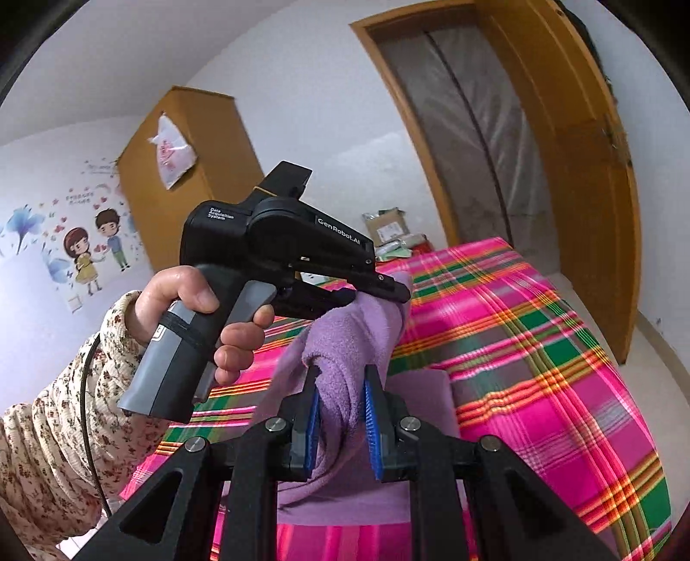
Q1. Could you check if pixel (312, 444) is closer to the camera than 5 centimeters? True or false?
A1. False.

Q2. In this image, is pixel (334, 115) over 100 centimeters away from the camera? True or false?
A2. True.

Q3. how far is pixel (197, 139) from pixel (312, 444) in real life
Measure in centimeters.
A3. 152.8 centimeters.

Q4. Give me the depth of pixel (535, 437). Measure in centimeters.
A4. 14.9 centimeters.

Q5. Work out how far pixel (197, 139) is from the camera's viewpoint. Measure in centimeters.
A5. 111.2 centimeters.

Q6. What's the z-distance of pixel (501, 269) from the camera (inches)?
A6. 18.1 inches.

